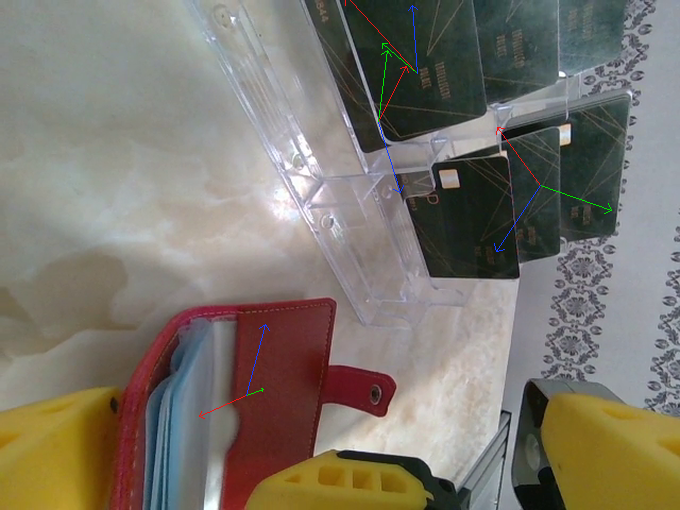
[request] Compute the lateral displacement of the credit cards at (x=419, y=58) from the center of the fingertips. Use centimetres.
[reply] 3.1 to the right
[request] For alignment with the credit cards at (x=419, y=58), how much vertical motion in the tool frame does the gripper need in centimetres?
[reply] 7.1 up
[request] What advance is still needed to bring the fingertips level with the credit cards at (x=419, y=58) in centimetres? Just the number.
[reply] 10.3
